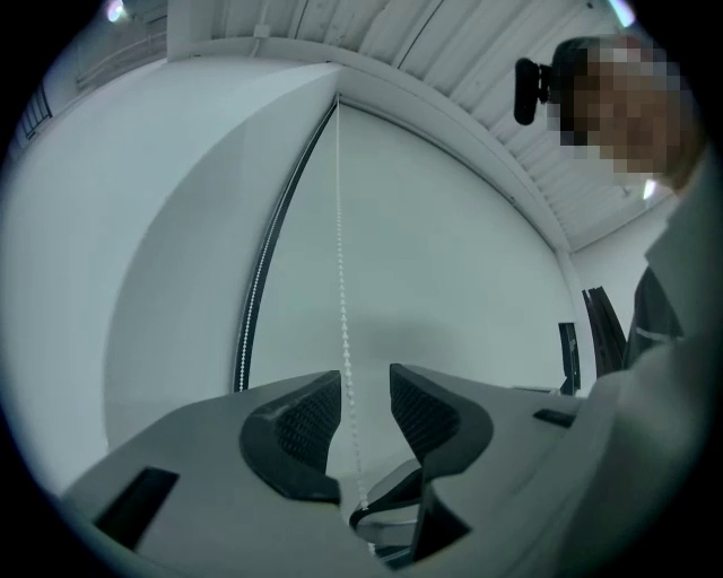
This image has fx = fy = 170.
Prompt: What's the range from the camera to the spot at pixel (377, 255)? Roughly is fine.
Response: Somewhere near 36 centimeters.

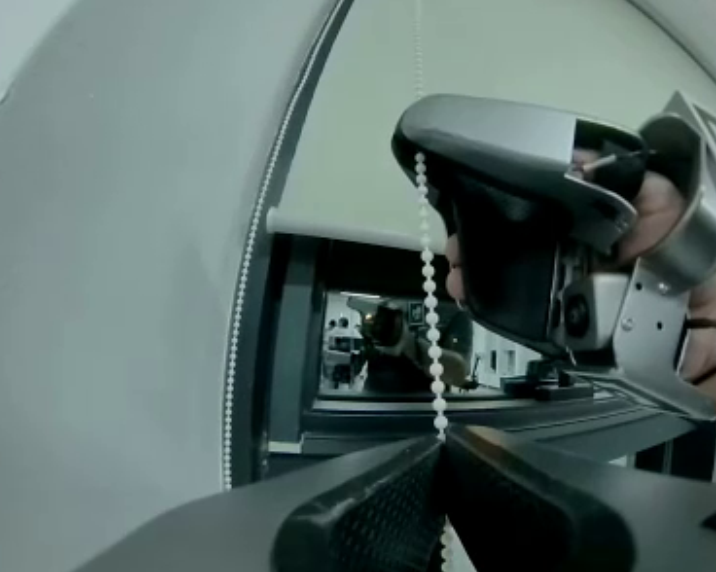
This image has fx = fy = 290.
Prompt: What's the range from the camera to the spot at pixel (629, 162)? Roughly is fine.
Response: Somewhere near 8 centimeters.

